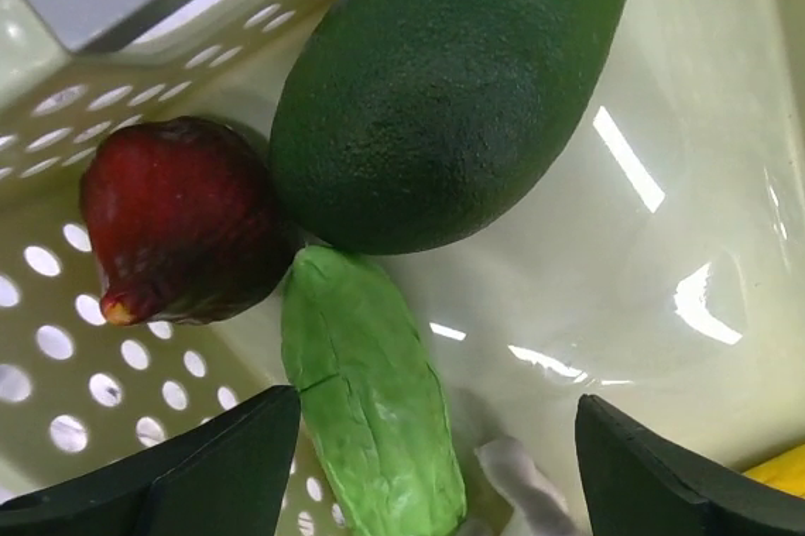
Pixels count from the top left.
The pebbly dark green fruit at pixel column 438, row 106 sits 0.108 m from the camera.
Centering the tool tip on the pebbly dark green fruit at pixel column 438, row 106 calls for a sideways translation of 0.003 m to the right.
